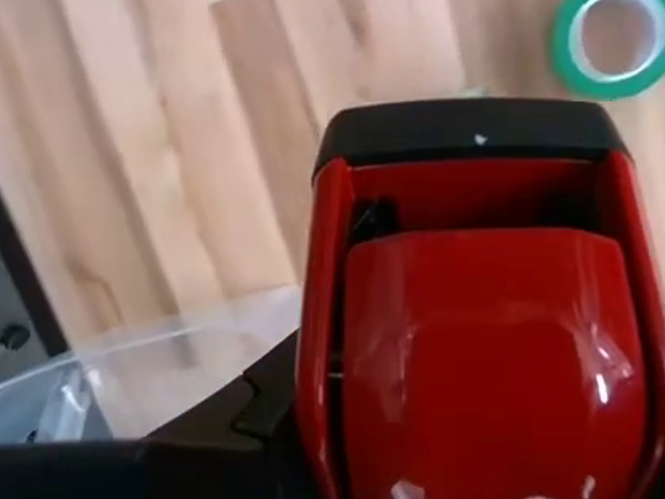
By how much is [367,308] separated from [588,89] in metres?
0.240

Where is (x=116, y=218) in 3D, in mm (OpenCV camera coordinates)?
(-143, -22, 374)

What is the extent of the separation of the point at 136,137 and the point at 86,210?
6.7cm

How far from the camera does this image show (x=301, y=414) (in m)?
0.063

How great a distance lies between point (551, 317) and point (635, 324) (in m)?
0.012

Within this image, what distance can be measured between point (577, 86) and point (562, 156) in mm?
212

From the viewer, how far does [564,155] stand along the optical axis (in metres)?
0.070

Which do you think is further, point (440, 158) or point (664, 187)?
point (664, 187)

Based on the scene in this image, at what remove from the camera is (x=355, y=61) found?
11.66 inches

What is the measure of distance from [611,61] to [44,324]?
426 mm

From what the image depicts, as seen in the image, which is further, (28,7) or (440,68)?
(28,7)

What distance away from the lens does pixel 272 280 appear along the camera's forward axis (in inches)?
14.12

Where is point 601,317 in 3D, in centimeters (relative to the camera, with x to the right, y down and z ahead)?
(3.1, 0.8, 5.7)

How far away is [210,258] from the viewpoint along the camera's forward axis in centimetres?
36.5

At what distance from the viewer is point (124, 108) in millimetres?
345

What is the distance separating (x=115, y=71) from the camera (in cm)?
33.8

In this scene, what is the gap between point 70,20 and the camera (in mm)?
334

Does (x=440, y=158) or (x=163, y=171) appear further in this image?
(x=163, y=171)

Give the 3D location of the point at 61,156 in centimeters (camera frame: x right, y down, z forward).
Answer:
(-17.5, -6.1, 36.8)

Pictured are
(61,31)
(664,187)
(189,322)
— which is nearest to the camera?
(664,187)

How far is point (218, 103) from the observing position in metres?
0.327

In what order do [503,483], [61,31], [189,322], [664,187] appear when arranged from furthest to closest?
[189,322]
[61,31]
[664,187]
[503,483]
